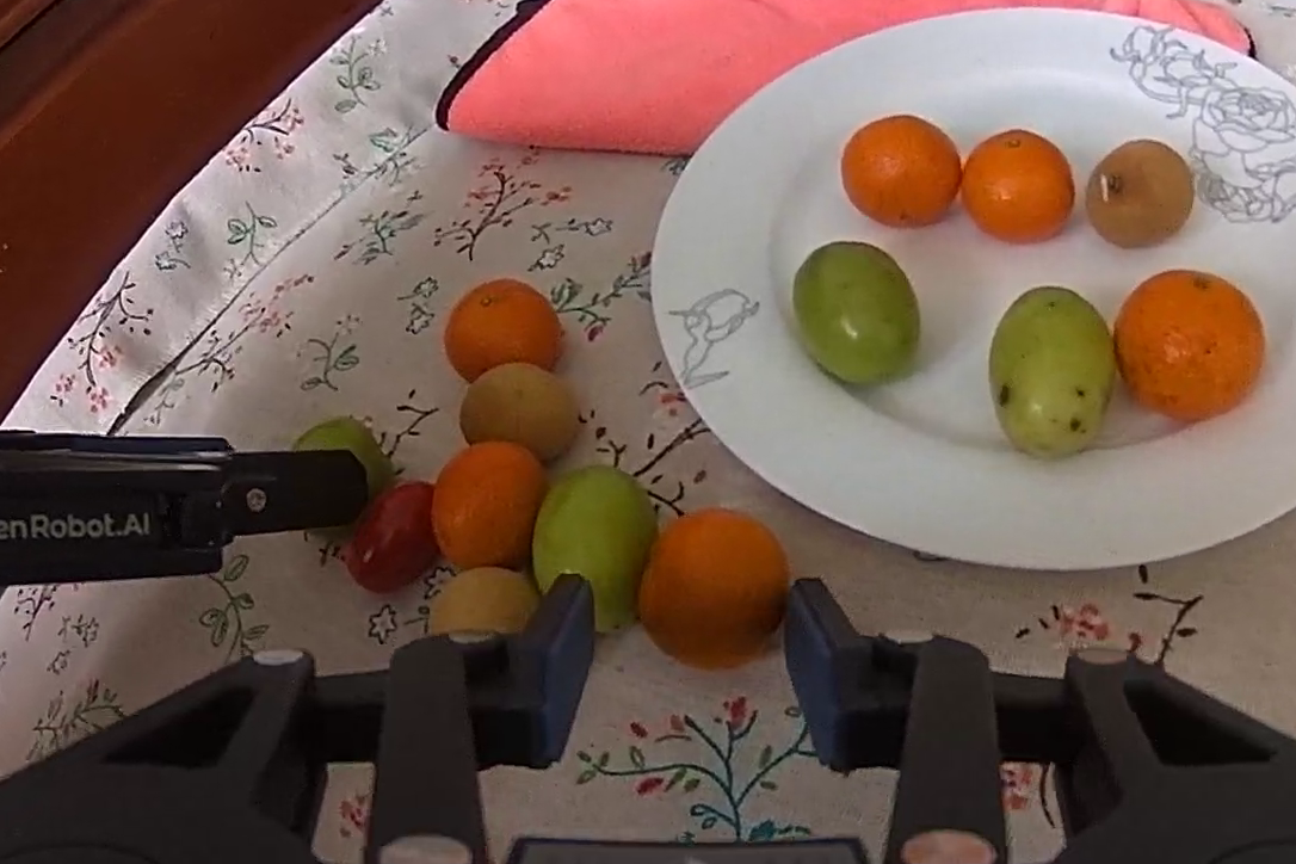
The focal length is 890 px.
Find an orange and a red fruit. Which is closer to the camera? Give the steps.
Orange: at (715, 586), depth ≈ 15.9 cm
Red fruit: at (389, 534), depth ≈ 20.9 cm
Comparison: 15.9 < 20.9
Closer: orange
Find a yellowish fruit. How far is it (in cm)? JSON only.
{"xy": [481, 600], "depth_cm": 18.1}
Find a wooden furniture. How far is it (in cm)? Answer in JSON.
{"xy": [136, 63], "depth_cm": 32.0}
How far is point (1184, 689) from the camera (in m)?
0.07
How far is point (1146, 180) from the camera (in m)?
0.19
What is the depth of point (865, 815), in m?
0.15
